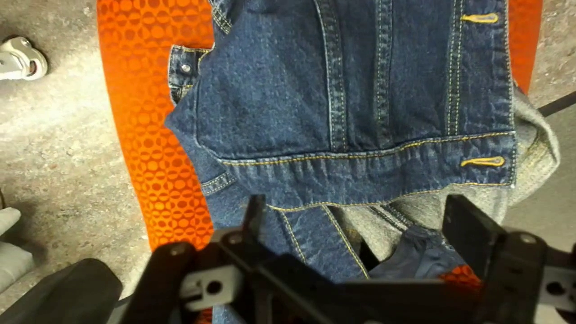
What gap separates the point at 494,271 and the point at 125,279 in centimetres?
133.3

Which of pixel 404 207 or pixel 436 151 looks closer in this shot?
pixel 436 151

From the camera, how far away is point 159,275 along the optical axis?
3.77 inches

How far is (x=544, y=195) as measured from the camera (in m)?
1.062

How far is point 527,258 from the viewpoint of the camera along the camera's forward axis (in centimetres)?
9.6

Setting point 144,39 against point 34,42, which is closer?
point 144,39

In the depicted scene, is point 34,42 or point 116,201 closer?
point 34,42

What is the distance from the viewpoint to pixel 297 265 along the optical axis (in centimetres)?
9.4

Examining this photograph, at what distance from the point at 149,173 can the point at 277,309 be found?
368mm

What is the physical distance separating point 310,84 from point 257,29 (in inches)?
1.96

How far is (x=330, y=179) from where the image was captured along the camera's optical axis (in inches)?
9.40

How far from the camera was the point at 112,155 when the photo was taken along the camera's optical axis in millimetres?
1018

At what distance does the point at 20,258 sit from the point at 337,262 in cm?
117.7

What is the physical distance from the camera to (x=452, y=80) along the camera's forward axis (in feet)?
0.782

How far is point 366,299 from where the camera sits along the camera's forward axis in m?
0.083

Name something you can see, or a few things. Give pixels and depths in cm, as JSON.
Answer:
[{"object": "chair seat", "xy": [148, 148], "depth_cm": 40.9}]

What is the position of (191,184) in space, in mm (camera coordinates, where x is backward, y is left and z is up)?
(-430, 128, -28)

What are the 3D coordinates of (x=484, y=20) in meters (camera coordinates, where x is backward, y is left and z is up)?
(-0.229, -0.136, 0.098)
